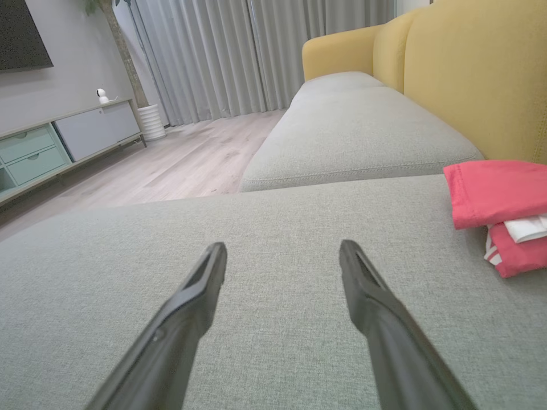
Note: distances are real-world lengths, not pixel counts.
The segment joining pixel [118, 69] and pixel [351, 183] has a length of 11 feet.
The nearer to the camera, of pixel [118, 69] and pixel [19, 132], is pixel [19, 132].
Judging by eye, pixel [40, 77] is 7 feet from the camera.
The nearer to the camera, of pixel [351, 183] and pixel [466, 115], is pixel [351, 183].
Comparing how far pixel [323, 113] and pixel [238, 75] are from the camera, the farther is pixel [238, 75].
Pixel [19, 132] and pixel [238, 75] are 8 feet apart.
Measured in 3D, the distance from pixel [40, 77] to pixel [323, 113] is 8 feet.
